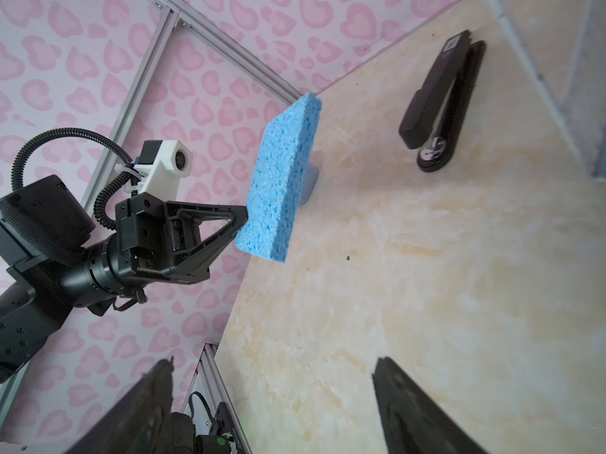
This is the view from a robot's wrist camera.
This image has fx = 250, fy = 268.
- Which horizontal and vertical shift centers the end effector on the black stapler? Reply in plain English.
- Needs 206mm right and 96mm up to point at the black stapler.
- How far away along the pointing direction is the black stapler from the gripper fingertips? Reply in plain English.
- Roughly 265mm.
